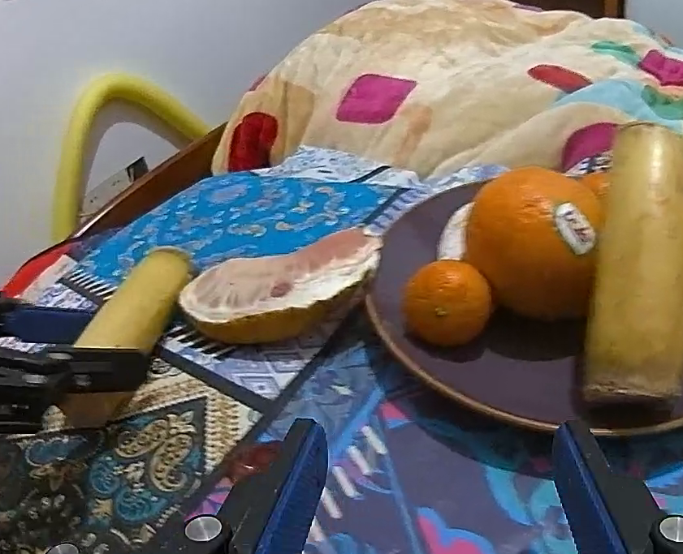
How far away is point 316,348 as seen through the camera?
0.224 metres

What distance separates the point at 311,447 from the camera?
10.7 cm

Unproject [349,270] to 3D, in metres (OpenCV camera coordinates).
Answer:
(0.003, -0.003, 0.216)

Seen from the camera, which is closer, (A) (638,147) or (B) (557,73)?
(A) (638,147)

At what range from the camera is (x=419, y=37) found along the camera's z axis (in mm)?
665

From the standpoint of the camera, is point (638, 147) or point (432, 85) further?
point (432, 85)

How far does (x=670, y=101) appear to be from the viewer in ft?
1.667

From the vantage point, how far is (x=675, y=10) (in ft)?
4.501

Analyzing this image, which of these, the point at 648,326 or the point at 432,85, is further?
the point at 432,85

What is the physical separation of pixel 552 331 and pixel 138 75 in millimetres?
1354

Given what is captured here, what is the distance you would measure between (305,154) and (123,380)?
37.6cm

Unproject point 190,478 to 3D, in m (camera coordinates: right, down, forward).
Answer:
(-0.061, 0.075, 0.177)

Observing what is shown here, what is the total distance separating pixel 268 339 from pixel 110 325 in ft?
0.257

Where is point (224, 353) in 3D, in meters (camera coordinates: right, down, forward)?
(-0.057, 0.035, 0.235)

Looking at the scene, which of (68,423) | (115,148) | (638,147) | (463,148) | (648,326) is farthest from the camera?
(115,148)

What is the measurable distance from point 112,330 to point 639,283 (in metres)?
0.218

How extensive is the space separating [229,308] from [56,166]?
114.2cm

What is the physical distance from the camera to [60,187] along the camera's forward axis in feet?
3.625

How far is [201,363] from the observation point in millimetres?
231

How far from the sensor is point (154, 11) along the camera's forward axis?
1198 millimetres

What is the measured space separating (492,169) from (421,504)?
345 millimetres

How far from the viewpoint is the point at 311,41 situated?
737 millimetres

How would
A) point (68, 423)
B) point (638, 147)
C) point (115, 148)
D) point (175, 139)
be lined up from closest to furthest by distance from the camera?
point (638, 147) → point (68, 423) → point (115, 148) → point (175, 139)
